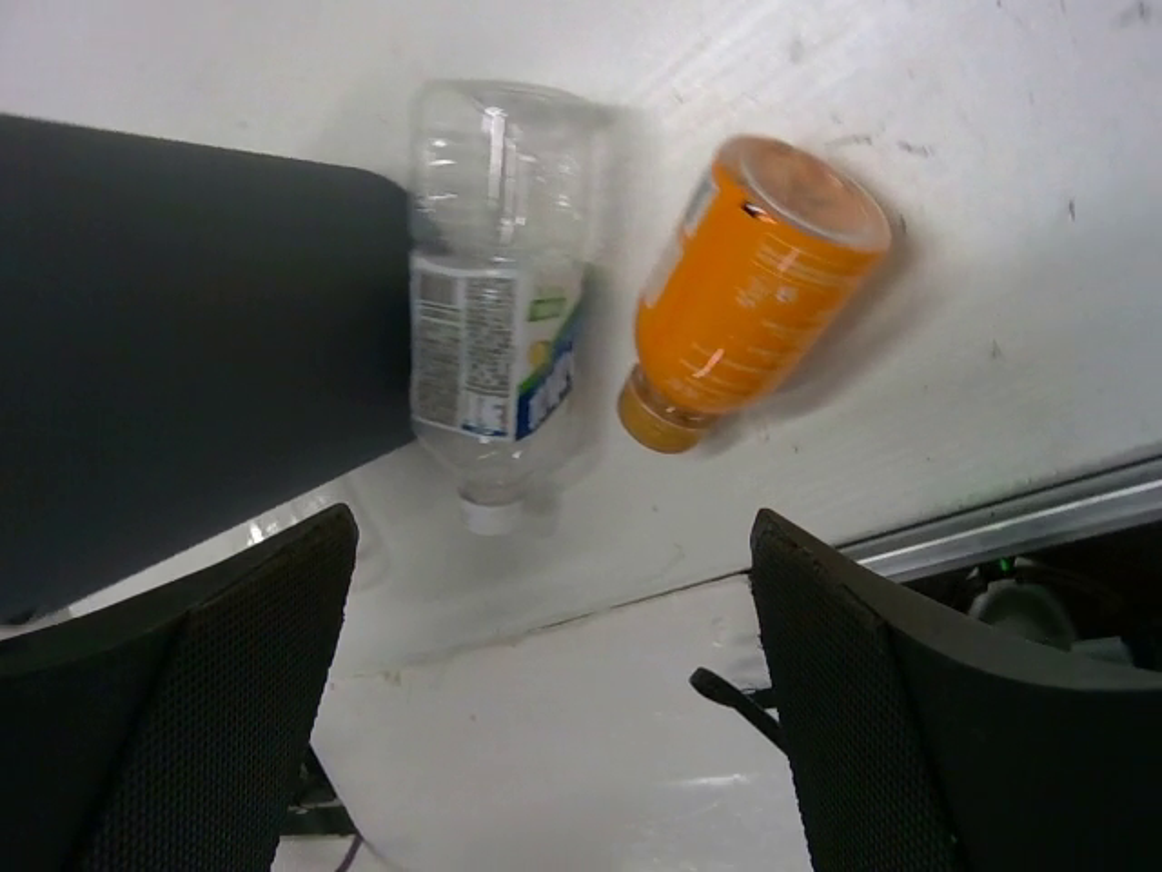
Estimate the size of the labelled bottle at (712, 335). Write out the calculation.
True size ≈ 12.1 cm
Endpoints: (641, 443), (826, 166)
Apparent size = √((826 - 641)² + (443 - 166)²) = 333 px
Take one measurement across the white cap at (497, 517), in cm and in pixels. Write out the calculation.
True size ≈ 2.8 cm
Endpoints: (461, 516), (519, 518)
Apparent size = √((519 - 461)² + (518 - 516)²) = 58 px
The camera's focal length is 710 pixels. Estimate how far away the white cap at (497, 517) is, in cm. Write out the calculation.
Depth = focal length × true size / apparent size = 710 × 2.8 / 58 = 34.3 cm
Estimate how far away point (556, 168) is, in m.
0.280
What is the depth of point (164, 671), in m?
0.082
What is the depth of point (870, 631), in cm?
8.6
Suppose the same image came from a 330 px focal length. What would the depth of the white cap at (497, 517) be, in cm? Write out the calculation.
Depth = focal length × true size / apparent size = 330 × 2.8 / 58 = 15.9 cm
